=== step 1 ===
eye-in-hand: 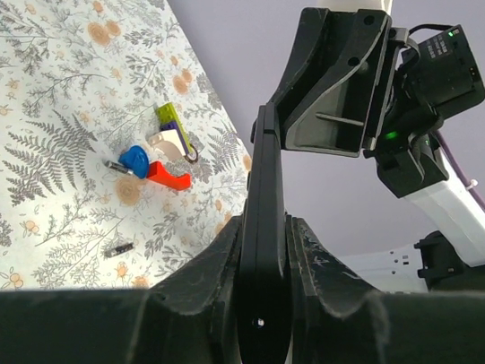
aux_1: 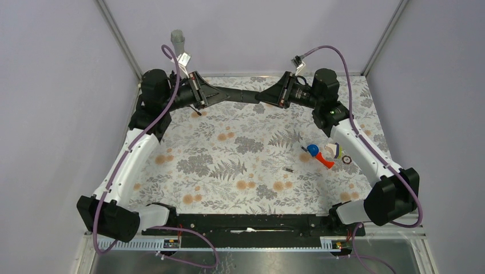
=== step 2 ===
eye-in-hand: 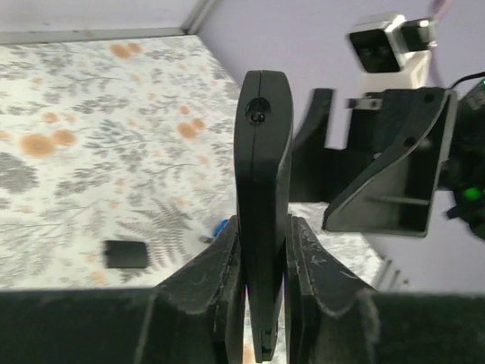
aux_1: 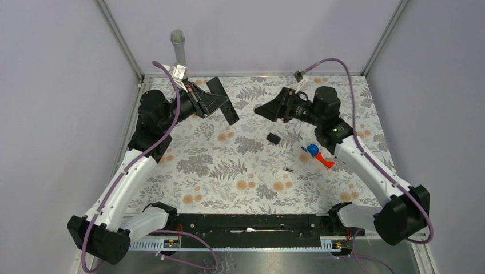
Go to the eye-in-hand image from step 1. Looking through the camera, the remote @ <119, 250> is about 548mm away.
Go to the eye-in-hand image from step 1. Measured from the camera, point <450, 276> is 505mm away.
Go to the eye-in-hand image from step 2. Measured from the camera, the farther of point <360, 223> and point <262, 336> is point <360, 223>.
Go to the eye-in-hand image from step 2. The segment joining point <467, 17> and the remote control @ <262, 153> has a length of 741mm.
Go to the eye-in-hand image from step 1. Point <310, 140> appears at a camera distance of 240mm.
